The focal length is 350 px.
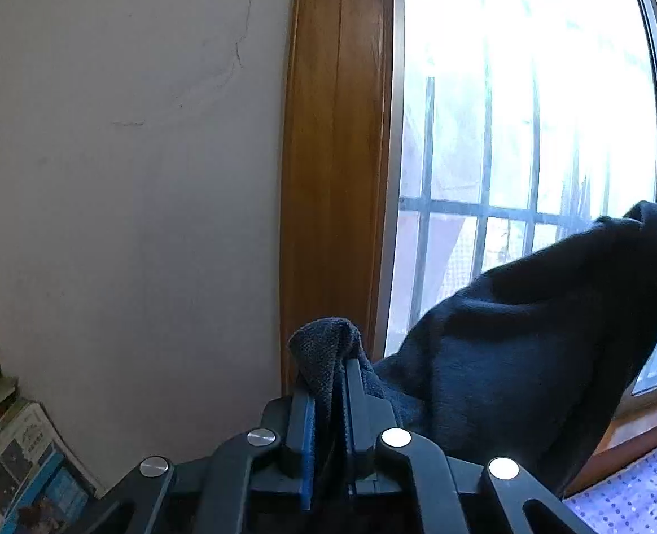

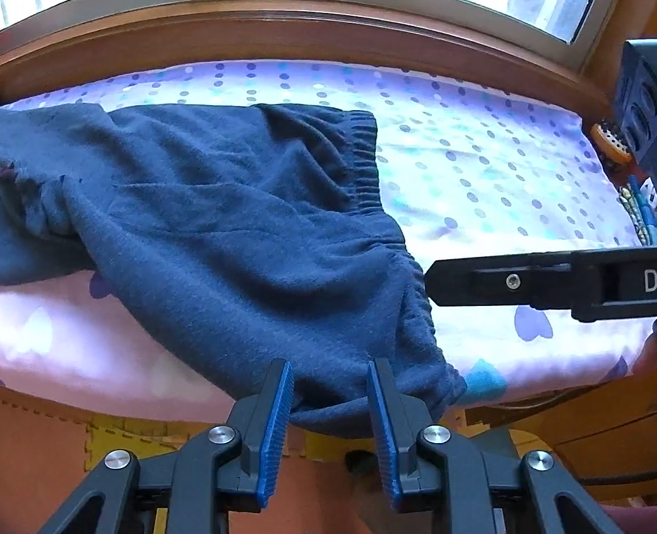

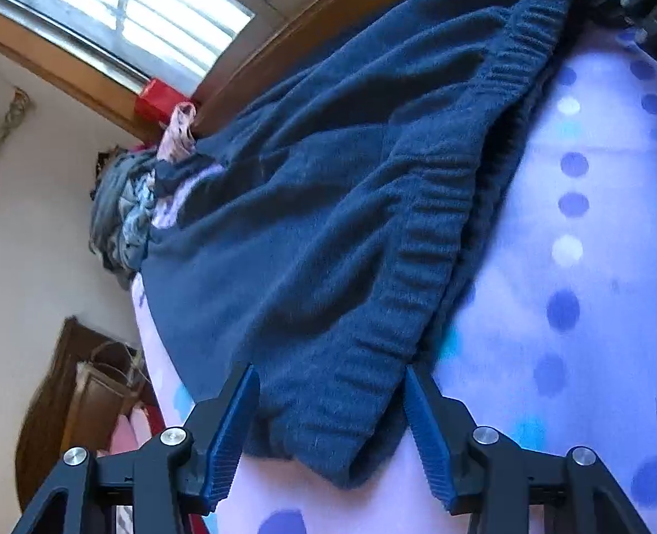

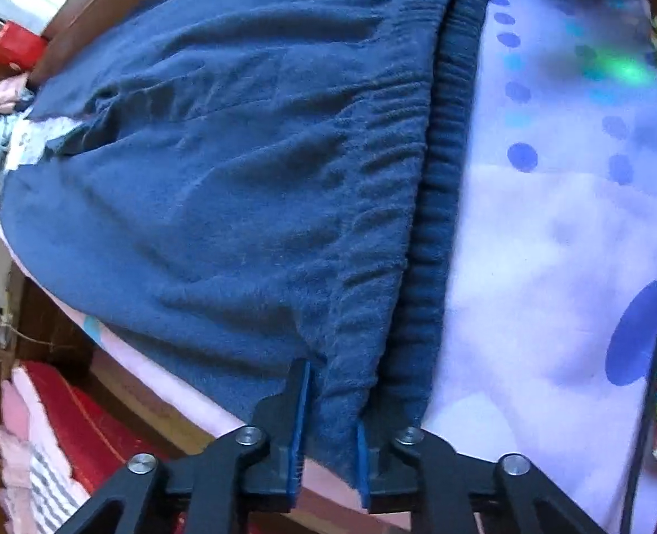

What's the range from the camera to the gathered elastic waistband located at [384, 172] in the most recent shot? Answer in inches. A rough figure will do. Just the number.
5

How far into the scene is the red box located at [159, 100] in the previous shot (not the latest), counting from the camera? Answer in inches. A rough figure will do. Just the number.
31

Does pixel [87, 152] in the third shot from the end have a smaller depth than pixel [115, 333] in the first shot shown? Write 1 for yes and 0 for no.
1

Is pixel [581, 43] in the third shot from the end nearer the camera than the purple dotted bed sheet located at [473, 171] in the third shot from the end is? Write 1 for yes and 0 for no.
0

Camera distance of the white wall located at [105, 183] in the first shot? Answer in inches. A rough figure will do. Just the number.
12

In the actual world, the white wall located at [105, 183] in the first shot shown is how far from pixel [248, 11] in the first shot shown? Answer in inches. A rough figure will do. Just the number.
9

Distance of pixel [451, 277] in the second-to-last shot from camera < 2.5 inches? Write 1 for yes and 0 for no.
0

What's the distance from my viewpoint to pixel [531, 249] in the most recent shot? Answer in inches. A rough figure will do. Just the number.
4

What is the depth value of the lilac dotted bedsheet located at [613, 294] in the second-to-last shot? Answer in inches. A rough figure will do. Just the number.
3

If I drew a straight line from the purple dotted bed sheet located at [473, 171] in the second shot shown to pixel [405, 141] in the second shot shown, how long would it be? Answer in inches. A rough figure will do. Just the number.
3

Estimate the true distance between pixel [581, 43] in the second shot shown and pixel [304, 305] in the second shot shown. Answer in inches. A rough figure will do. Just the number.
28

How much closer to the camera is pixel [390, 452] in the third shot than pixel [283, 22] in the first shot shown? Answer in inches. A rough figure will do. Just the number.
7

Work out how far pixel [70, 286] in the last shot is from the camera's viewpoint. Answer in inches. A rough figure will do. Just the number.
7

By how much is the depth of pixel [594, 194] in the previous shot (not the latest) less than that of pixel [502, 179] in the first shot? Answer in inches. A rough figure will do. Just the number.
18

